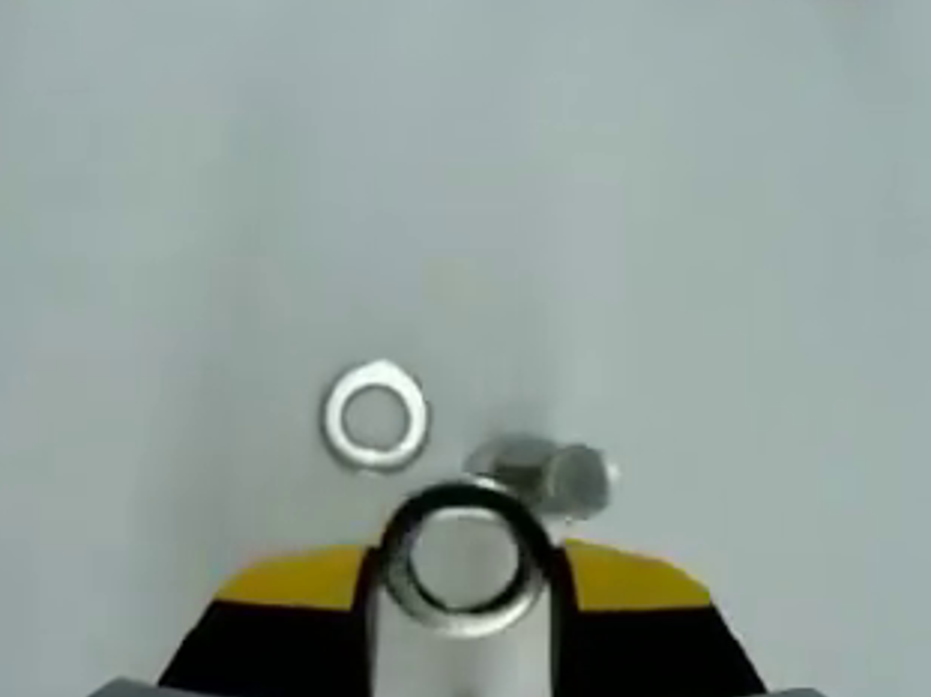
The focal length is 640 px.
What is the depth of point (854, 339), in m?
0.235
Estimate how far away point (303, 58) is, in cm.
23.5
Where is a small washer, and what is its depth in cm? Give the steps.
Position in the image: (378, 375)
Edge pixels: (374, 360), (374, 471)
Size in the image = 471 - 360 = 111 px
Actual size ~ 3.6 cm
Distance from the camera = focal length * actual size / size in the image = 640 * 3.6 / 111 = 20.8 cm
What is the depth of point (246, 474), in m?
0.190
